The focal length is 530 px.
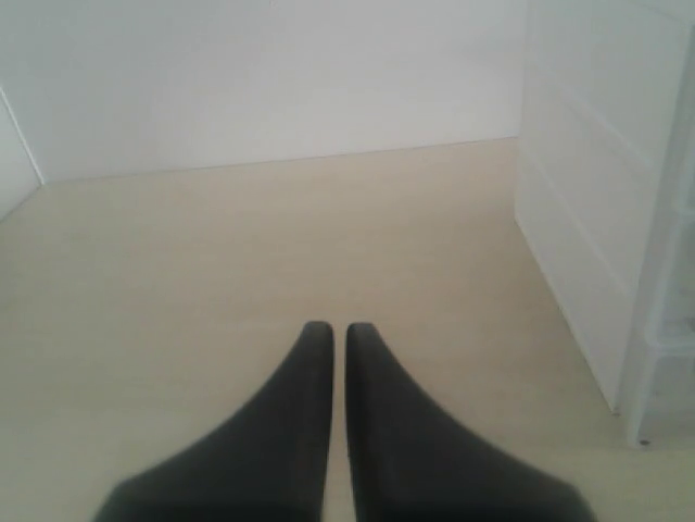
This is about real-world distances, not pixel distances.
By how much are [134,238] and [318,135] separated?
22.3cm

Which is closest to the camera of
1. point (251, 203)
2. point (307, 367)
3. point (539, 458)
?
point (307, 367)

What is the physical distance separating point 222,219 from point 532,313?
0.946 feet

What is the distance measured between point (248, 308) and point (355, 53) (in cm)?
29.8

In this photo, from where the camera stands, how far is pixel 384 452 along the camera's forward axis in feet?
0.220

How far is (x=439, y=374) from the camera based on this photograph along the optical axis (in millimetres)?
305

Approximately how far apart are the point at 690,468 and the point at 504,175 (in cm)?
31.3

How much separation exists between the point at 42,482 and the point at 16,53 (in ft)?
1.491

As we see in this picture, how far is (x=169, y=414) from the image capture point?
30.2 cm

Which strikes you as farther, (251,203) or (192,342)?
(251,203)

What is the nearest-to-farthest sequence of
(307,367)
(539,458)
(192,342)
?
(307,367), (539,458), (192,342)

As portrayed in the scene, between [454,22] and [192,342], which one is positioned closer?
[192,342]

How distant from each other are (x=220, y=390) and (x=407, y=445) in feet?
0.866

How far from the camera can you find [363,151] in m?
0.597

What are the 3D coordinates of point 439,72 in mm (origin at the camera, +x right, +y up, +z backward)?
(97, 169, -552)

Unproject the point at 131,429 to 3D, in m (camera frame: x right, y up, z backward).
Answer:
(-0.117, -0.105, -0.296)

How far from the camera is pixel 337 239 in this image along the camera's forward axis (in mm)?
443

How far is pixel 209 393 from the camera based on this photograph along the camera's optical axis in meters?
0.312

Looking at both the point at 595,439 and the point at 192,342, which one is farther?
the point at 192,342

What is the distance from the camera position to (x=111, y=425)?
0.300 metres

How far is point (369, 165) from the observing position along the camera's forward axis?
564 millimetres

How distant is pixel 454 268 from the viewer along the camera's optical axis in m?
0.391

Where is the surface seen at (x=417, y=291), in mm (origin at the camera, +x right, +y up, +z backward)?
(50, -38, -372)
